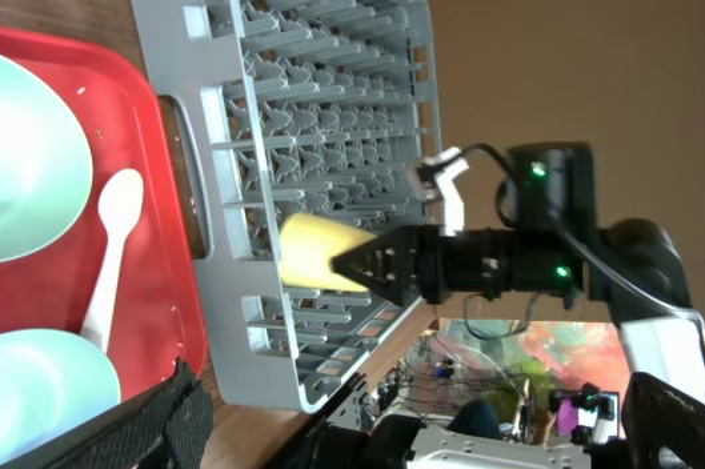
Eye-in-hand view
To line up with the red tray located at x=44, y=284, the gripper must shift left.
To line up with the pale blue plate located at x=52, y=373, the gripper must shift left.
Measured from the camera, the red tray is twelve inches away.
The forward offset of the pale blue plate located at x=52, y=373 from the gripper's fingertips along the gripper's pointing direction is six inches.
